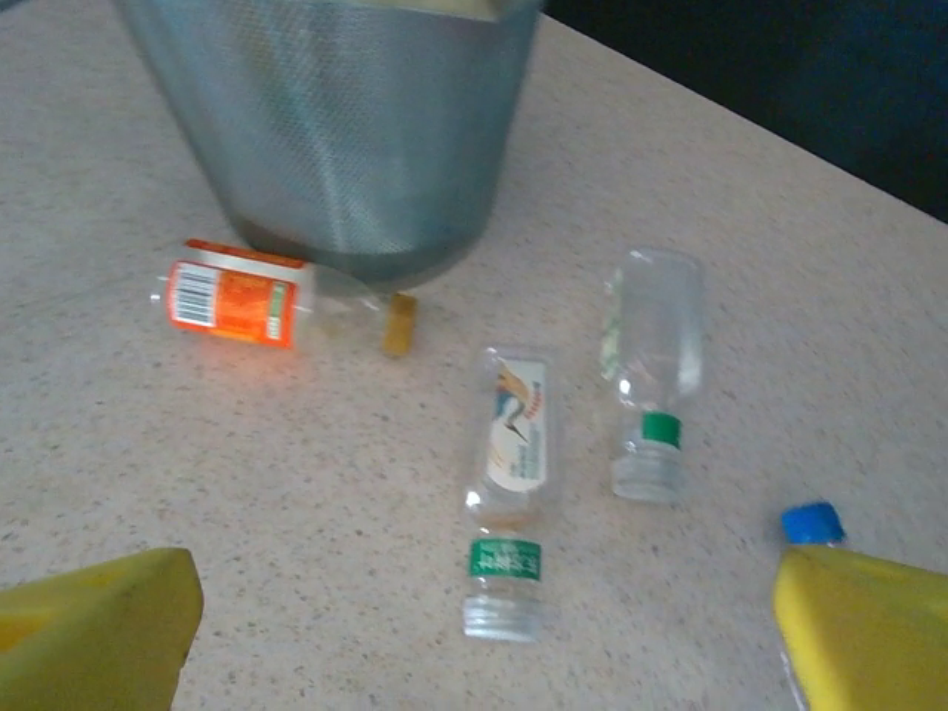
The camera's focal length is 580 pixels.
A person facing the same way as the camera: which side of the orange-labelled bottle at (239, 296) is the blue cap at (813, 522) on for them, left or right?
Answer: Right
After img = np.fliplr(img), which side of the orange-labelled bottle at (239, 296) is the blue cap at (813, 522) on, right or left?
Answer: Left
